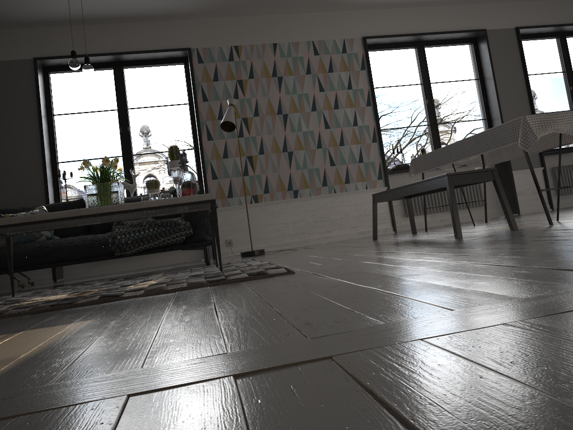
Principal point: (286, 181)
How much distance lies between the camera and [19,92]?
18.9 ft

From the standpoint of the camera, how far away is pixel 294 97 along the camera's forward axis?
635 centimetres

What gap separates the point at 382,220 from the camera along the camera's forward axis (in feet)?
20.8

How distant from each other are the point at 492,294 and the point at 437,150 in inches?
147

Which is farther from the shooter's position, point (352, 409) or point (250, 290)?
point (250, 290)

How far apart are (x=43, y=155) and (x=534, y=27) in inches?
266

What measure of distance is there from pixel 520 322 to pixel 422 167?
14.2ft

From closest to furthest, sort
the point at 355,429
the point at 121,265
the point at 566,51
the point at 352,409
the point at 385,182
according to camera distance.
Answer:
the point at 355,429 < the point at 352,409 < the point at 121,265 < the point at 385,182 < the point at 566,51

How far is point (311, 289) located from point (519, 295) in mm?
764

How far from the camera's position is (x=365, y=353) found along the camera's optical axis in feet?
2.60

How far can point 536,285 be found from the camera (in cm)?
118

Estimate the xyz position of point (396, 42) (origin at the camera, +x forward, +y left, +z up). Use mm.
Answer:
(6871, -1526, 1926)

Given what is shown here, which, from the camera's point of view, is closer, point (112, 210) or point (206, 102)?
point (112, 210)

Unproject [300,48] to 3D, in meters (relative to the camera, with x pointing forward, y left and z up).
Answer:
(6.45, -0.19, 1.73)

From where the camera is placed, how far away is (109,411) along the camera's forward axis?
2.22 ft

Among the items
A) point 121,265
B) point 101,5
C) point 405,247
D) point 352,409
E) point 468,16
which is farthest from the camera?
point 468,16

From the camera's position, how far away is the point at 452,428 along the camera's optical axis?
1.58 feet

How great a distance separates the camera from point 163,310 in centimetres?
170

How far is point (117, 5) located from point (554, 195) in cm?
639

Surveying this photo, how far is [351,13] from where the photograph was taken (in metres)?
6.64

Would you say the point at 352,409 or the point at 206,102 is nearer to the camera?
the point at 352,409

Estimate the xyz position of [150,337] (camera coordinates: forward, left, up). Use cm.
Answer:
(121, 33, -38)

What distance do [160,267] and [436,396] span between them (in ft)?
17.5
